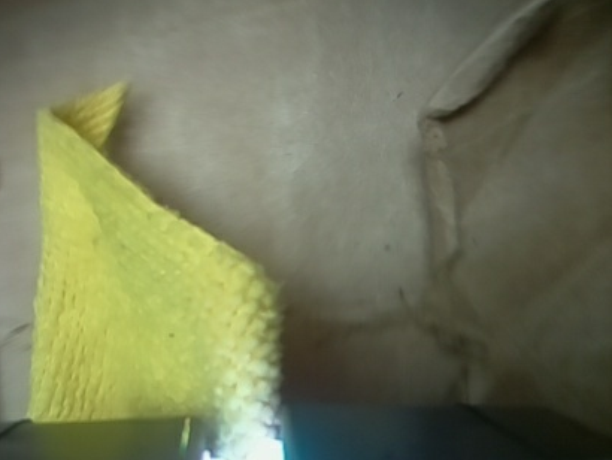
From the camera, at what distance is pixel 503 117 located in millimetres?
99

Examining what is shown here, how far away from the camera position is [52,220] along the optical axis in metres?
0.098

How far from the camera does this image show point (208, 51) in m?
0.103

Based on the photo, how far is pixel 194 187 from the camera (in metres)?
0.102

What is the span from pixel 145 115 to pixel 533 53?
0.251 ft

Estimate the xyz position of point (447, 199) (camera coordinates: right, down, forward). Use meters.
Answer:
(0.027, -0.006, 0.100)

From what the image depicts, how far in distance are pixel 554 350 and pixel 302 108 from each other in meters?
0.068

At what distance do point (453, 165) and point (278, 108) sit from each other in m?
0.036

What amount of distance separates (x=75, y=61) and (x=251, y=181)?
47mm

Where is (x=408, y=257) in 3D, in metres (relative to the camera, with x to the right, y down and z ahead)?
(0.020, 0.005, 0.101)

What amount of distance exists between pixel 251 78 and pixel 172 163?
2.4cm

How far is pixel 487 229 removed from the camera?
0.100m

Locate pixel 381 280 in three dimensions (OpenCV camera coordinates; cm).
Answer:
(1.5, 1.0, 10.1)

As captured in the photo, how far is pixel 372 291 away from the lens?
0.101 meters

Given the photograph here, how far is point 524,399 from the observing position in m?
0.099

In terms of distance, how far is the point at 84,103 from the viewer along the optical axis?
102 mm

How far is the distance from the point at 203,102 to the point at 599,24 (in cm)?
7.7

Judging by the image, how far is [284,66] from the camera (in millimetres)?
103
